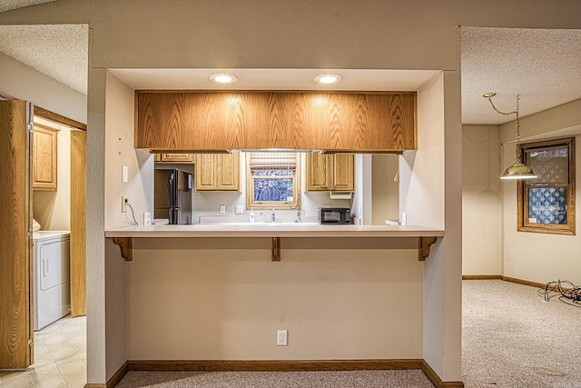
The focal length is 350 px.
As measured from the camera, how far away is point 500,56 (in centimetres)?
266

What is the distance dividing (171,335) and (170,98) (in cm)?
177

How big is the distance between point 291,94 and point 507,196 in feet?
14.1

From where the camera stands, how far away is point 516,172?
3945 mm

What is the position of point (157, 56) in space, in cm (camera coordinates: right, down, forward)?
(-85, -88, 221)

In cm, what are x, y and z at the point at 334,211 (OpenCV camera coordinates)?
(59, 23, 467)

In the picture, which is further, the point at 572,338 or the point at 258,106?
the point at 572,338

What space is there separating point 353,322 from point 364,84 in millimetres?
1743

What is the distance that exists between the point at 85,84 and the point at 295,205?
3071 mm

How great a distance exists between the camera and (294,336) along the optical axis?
257cm

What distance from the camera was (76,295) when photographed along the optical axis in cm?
372

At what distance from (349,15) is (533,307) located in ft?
12.9

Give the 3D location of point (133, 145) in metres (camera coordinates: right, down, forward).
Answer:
(-1.18, -0.36, 2.61)

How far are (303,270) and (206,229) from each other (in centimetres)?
79

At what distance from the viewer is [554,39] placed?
2.38m

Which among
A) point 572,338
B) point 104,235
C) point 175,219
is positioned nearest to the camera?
point 104,235

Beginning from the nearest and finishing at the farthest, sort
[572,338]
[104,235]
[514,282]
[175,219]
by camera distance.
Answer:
[104,235] → [572,338] → [175,219] → [514,282]

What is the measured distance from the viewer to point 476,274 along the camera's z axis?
5.38 m

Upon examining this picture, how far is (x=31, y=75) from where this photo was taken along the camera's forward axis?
2885 millimetres

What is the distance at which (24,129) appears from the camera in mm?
2590

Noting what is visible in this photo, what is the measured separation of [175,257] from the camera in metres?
2.56

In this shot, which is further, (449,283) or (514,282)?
(514,282)

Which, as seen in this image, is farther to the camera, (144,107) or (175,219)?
(175,219)
